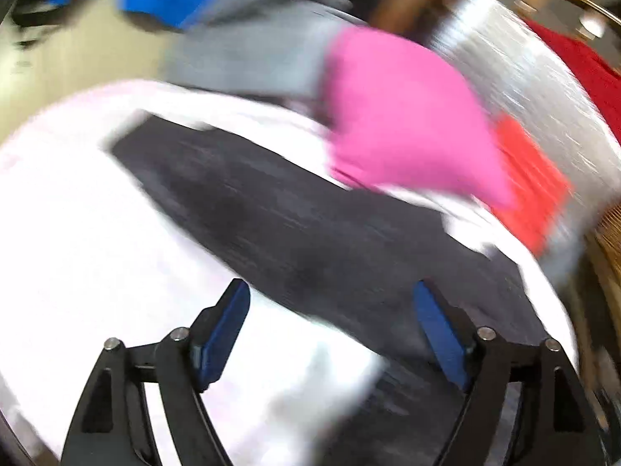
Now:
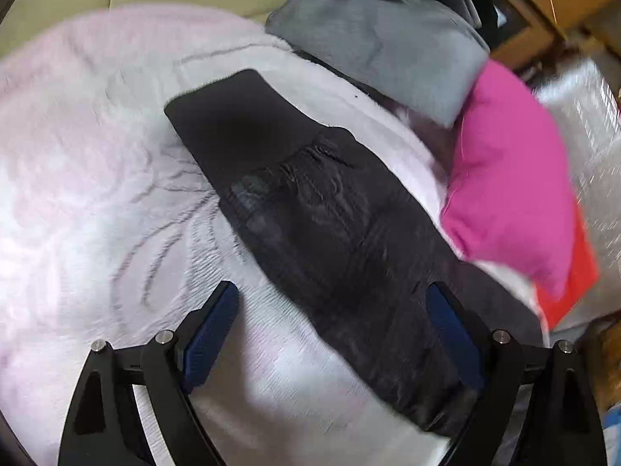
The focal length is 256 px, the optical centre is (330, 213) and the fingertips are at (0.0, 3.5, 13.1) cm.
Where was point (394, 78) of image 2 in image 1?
[257, 77]
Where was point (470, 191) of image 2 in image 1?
[355, 137]
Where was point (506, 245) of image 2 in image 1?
[410, 171]
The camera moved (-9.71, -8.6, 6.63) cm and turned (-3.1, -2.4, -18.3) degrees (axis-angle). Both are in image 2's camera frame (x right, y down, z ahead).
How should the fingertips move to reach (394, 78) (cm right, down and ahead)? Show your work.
In image 1: (257, 77)
Lens distortion: too large to triangulate
Depth ≈ 26.0 cm
Right of the camera ≈ 7.4 cm
Down from the camera ≈ -15.6 cm
From the fingertips = (right, down, depth) - fingertips = (7.4, -15.6, 26.0) - (0.0, 3.5, 13.1) = (7.4, -19.1, 12.9) cm
Between the fingers? no
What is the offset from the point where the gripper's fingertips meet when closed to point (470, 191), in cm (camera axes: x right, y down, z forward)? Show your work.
In image 1: (355, 137)
Lens distortion: too large to triangulate
Depth ≈ 28.4 cm
Right of the camera ≈ 17.4 cm
Down from the camera ≈ -2.7 cm
From the fingertips = (right, down, depth) - fingertips = (17.4, -2.7, 28.4) - (0.0, 3.5, 13.1) = (17.4, -6.2, 15.3) cm
Between the fingers? no
